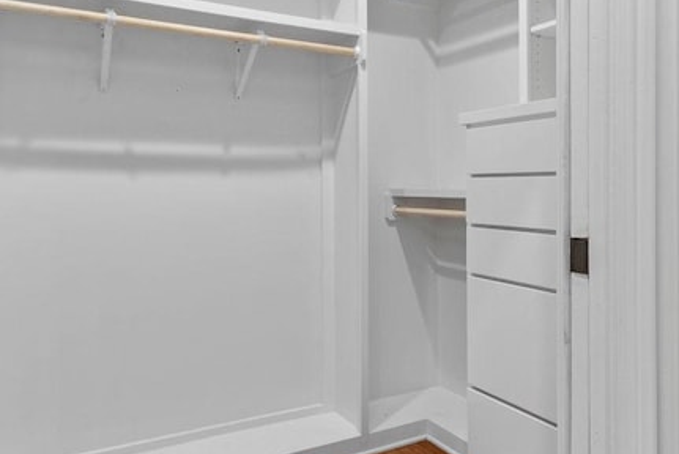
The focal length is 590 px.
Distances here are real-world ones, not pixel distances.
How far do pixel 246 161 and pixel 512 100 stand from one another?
111cm

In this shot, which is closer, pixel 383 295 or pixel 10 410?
pixel 10 410

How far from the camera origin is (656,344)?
3.15ft

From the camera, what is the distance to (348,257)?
8.02 ft

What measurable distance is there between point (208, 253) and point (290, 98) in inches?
28.1

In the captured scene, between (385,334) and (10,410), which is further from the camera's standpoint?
(385,334)

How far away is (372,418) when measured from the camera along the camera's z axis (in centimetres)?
252

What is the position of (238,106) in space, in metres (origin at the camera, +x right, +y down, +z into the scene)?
(-0.40, -0.48, 2.37)

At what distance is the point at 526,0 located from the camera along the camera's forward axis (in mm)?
1944

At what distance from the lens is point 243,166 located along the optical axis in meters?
2.39

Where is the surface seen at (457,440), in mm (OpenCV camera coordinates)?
(461, 825, 2318)

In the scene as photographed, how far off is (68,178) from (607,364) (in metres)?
1.83

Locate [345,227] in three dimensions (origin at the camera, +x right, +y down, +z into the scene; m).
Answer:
(0.03, 0.00, 2.47)

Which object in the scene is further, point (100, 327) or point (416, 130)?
point (416, 130)

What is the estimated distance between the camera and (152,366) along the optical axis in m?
2.27

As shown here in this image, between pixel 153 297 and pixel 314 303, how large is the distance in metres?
0.66

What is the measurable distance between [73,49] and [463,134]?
1.60m

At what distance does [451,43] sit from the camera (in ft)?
8.95

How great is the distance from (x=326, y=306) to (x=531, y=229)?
1207mm

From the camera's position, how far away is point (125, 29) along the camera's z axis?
215 cm

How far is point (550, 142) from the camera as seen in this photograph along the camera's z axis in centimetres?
151
